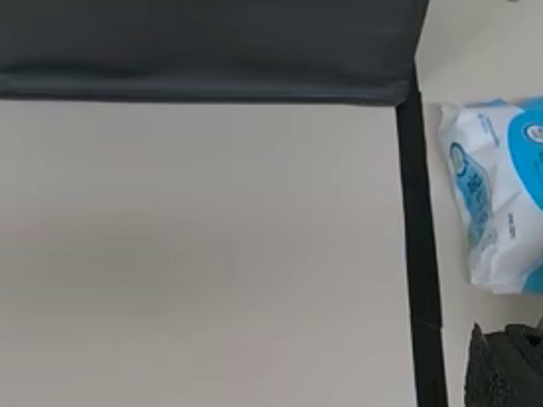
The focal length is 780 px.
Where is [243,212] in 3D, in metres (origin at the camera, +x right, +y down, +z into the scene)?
(-0.018, 0.006, 0.504)

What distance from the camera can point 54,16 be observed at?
0.496m

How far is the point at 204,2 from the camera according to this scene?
0.487 metres

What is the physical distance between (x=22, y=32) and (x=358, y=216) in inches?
9.65

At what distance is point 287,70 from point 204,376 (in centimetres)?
21.6

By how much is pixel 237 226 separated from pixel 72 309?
0.381ft

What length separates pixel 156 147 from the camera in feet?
1.734

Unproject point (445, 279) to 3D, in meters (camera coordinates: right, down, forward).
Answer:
(0.109, 0.048, 0.485)

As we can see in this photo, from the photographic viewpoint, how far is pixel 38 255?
48.2cm

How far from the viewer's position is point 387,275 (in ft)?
1.590

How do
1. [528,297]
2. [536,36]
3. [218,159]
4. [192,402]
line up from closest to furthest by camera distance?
1. [192,402]
2. [528,297]
3. [218,159]
4. [536,36]

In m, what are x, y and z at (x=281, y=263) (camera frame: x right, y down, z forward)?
(0.006, 0.038, 0.486)

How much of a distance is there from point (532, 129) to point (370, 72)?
0.379 feet

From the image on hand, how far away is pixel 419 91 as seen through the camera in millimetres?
564

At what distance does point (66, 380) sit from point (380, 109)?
0.280 m

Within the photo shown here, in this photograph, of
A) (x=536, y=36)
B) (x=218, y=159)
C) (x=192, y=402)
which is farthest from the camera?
(x=536, y=36)

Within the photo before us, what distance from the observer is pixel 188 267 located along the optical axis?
48.2 cm

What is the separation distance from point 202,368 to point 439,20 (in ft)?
1.063

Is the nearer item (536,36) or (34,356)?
(34,356)

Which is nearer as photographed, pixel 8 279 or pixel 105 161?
pixel 8 279

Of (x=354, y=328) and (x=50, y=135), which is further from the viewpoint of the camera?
(x=50, y=135)

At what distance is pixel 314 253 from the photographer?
49.0 centimetres

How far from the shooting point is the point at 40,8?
491 millimetres
